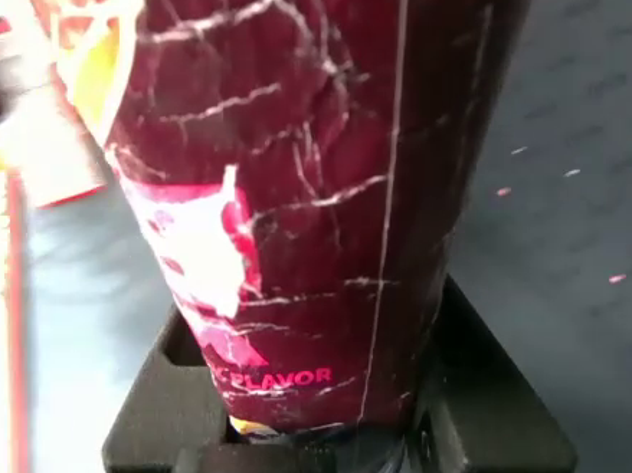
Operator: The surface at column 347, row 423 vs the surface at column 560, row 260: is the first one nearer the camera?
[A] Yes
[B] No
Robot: A
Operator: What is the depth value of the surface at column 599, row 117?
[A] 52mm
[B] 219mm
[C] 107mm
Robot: B
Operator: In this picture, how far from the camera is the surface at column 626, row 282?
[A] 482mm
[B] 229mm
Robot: B
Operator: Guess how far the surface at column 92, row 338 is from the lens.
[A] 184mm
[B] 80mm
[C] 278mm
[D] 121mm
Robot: C
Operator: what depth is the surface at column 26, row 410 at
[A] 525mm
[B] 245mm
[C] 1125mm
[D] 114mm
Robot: B
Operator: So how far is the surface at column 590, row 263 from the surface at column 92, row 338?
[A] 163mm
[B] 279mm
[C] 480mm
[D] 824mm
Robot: B
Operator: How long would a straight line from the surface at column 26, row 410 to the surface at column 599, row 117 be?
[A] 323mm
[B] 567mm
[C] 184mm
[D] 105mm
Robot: A
